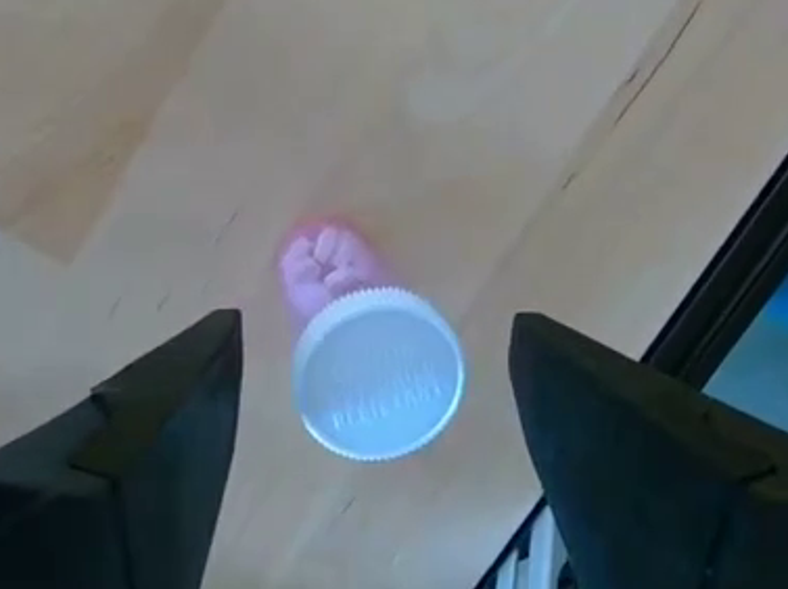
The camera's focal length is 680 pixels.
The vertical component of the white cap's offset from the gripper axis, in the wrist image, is 0.4 cm down.
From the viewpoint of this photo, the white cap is 11.1 cm away.
